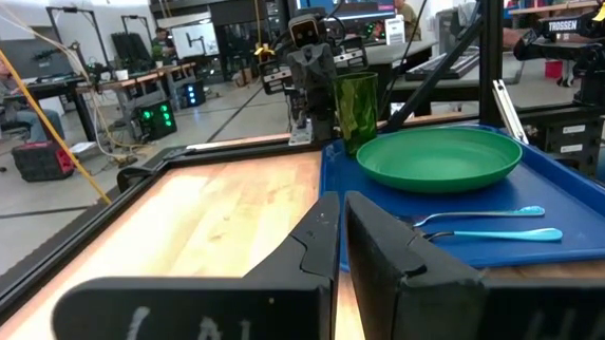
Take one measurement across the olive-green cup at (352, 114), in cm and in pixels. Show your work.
Real span: about 7.4 cm
Edges: (338, 114), (376, 114)
Span in pixels = 376 - 338 = 38 px
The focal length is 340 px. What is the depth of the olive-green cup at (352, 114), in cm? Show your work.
Distance from the camera = focal length * real span / span in pixels = 340 * 7.4 / 38 = 66.2 cm
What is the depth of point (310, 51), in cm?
56.9
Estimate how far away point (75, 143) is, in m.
4.193
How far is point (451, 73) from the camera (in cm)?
90.3
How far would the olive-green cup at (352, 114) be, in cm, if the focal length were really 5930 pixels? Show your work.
Distance from the camera = focal length * real span / span in pixels = 5930 * 7.4 / 38 = 1154.8 cm
